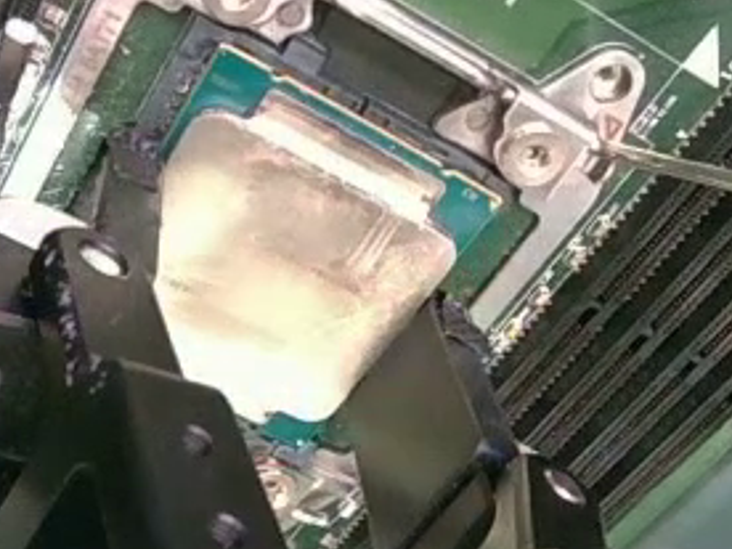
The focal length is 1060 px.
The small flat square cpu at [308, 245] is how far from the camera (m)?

0.145 m

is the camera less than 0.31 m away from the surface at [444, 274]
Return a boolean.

true

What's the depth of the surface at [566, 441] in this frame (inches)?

7.2 in

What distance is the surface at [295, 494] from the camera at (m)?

0.177 m

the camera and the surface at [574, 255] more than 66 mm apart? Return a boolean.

true

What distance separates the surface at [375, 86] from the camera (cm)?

14.5 cm

